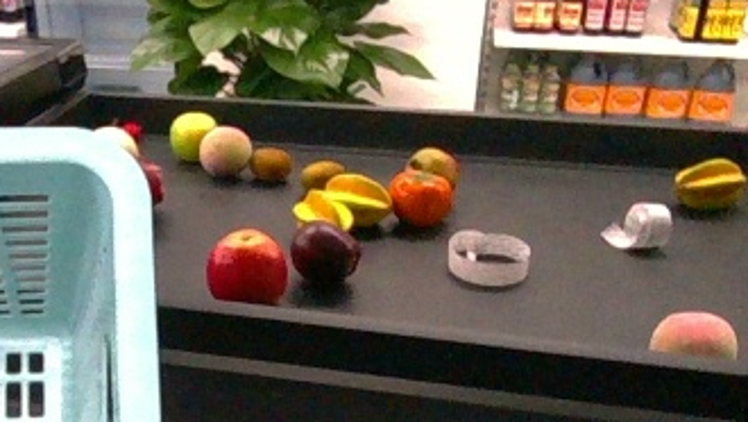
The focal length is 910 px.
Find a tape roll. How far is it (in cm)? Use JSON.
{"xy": [490, 255], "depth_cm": 114.3}
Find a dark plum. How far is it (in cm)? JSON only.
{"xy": [327, 250], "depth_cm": 109.2}
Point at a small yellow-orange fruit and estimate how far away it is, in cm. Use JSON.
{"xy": [436, 166], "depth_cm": 128.9}
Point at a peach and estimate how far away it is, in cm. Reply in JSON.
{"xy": [694, 334], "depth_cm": 91.1}
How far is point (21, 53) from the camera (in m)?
1.579
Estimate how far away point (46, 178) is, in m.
0.386
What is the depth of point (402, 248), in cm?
119.1
